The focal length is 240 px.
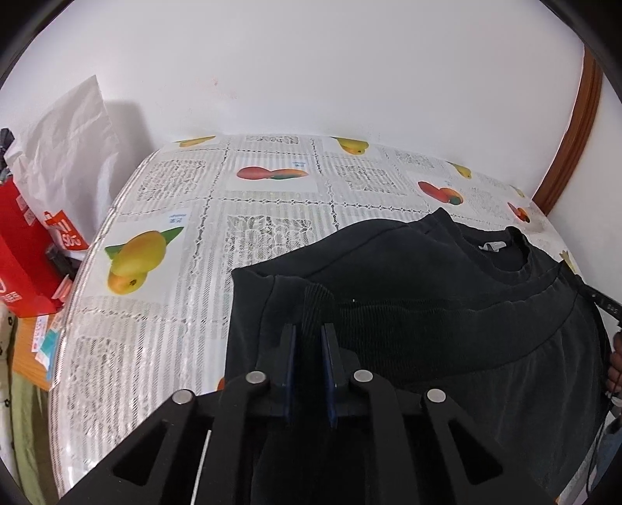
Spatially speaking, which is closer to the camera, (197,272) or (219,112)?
(197,272)

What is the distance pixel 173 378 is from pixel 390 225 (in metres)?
0.21

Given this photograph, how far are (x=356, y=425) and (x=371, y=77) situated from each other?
408mm

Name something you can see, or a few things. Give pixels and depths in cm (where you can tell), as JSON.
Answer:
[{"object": "table", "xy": [175, 310], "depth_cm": 15.1}, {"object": "small black sweatshirt", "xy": [408, 272], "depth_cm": 17.3}, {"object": "red bag", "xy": [23, 268]}, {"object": "white bag", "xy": [66, 147]}]

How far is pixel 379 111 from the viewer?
1.038 feet

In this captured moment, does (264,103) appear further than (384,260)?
Yes

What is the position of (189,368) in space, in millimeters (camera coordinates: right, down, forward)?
(-76, 64, 130)

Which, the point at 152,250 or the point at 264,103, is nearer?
the point at 152,250

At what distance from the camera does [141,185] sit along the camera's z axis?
22.8 centimetres

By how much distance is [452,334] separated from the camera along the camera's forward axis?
0.14 m

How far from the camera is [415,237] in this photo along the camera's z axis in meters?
0.20

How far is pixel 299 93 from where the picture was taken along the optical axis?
287 mm

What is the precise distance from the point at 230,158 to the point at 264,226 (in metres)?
0.14

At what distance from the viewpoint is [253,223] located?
21.2 cm

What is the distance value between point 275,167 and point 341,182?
0.08m

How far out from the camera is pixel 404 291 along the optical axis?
161mm

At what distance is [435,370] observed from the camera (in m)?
0.13

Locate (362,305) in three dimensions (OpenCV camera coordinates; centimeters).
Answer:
(3.5, 2.4, 14.8)
